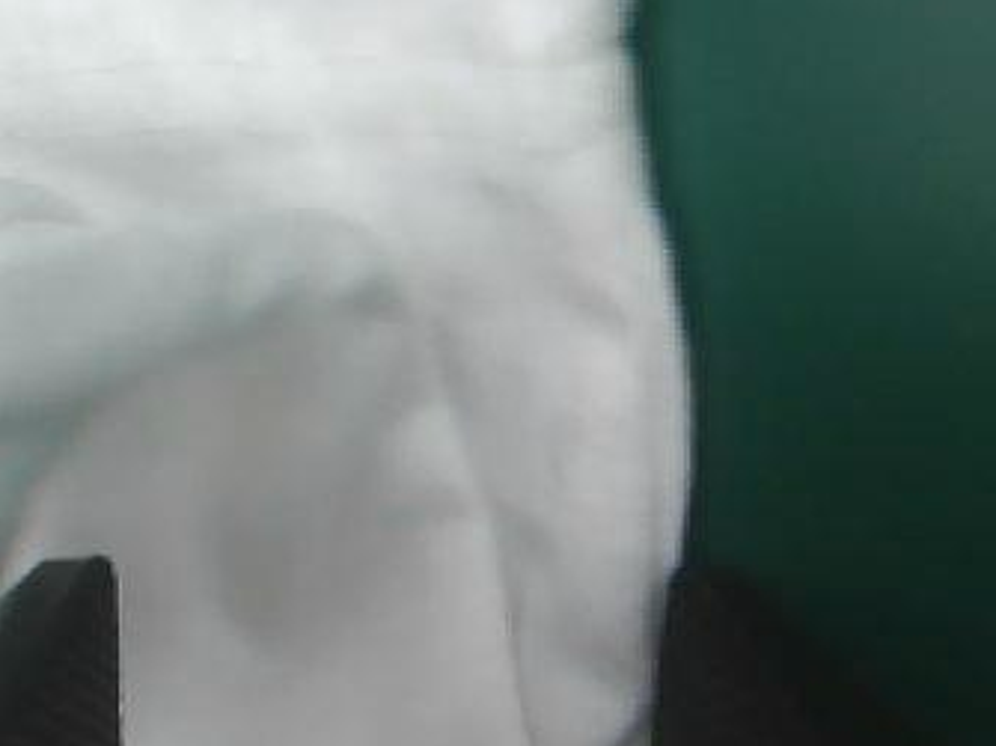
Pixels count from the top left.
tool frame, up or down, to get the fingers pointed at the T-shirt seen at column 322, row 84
up
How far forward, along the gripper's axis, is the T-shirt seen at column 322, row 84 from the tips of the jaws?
2.0 cm
